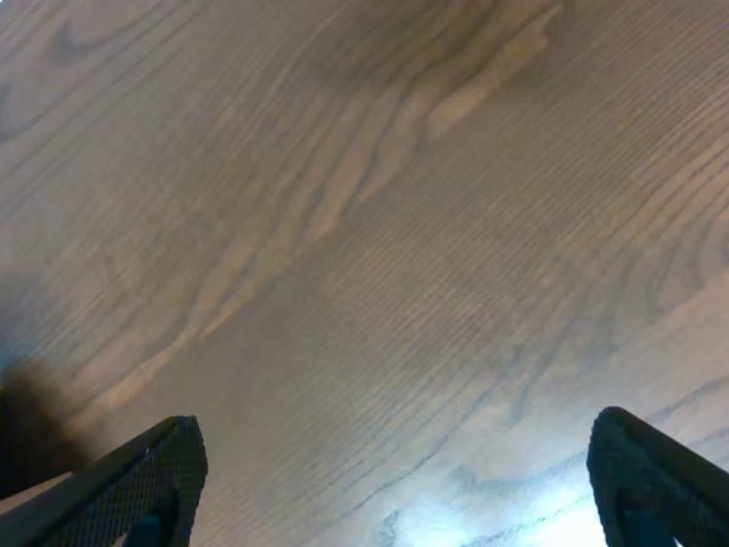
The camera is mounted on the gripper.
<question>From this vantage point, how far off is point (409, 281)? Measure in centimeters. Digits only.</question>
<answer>33.6</answer>
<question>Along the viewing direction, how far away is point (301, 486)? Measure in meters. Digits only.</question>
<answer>0.354</answer>
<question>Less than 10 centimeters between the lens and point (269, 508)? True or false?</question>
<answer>False</answer>
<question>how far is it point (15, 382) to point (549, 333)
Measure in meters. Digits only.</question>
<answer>0.429</answer>
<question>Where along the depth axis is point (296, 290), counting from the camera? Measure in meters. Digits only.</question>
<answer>0.359</answer>
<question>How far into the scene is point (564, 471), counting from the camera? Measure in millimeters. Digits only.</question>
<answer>305</answer>
